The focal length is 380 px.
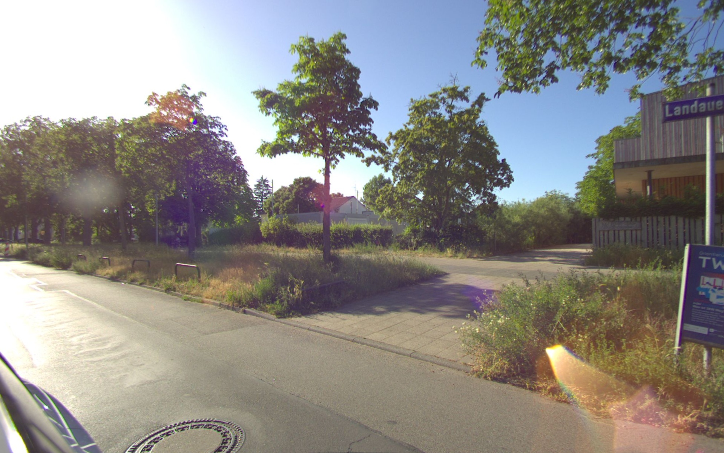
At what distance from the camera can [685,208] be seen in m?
12.2

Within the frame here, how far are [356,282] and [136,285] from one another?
25.1 ft

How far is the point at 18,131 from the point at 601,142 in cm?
6295

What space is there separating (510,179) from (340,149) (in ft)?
30.1

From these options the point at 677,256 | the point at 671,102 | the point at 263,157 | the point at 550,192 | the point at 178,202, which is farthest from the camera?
the point at 178,202

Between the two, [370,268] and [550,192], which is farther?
[550,192]

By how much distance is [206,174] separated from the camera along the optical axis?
56.0ft

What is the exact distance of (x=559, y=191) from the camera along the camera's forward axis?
30.5 meters

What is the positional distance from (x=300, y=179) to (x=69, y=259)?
34492 mm

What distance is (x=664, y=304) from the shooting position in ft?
17.3

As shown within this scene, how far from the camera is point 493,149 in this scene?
1862 cm

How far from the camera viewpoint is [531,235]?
714 inches

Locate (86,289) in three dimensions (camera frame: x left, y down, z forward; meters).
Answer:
(8.33, 1.92, 11.62)

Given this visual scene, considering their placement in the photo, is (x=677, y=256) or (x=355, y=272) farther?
(x=677, y=256)

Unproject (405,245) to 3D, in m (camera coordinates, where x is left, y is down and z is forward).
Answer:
(-2.58, 1.00, 19.55)

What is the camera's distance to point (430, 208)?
1813cm

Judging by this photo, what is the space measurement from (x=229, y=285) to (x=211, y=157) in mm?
7903

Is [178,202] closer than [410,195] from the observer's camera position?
No

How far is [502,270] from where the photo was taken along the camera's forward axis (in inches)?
458

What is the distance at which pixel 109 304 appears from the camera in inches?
343

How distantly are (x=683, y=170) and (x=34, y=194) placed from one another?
43.7m

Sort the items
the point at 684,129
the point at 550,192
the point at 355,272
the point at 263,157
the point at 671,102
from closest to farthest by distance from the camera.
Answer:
the point at 671,102, the point at 355,272, the point at 263,157, the point at 684,129, the point at 550,192

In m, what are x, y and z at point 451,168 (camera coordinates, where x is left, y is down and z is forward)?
(-4.59, -2.63, 18.16)
